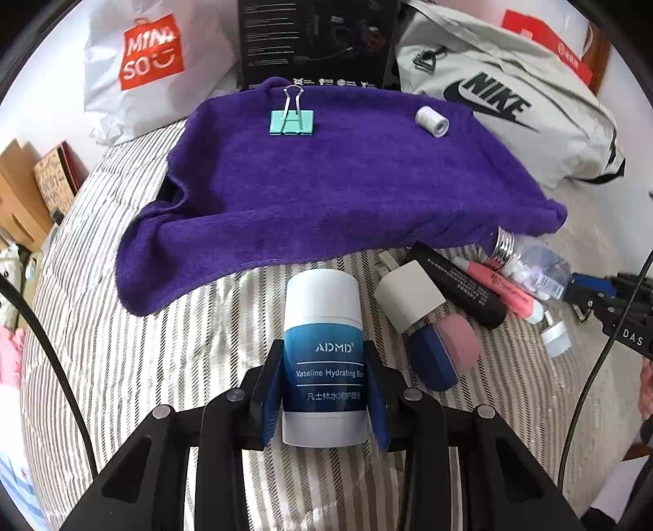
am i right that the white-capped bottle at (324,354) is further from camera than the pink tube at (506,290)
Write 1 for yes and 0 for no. 0
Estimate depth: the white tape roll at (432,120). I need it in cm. 22.1
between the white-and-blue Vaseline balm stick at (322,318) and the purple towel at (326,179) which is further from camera purple towel
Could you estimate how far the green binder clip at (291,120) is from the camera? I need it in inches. 8.2
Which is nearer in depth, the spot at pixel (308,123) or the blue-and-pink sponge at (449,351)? blue-and-pink sponge at (449,351)
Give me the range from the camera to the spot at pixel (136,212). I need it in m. 0.172
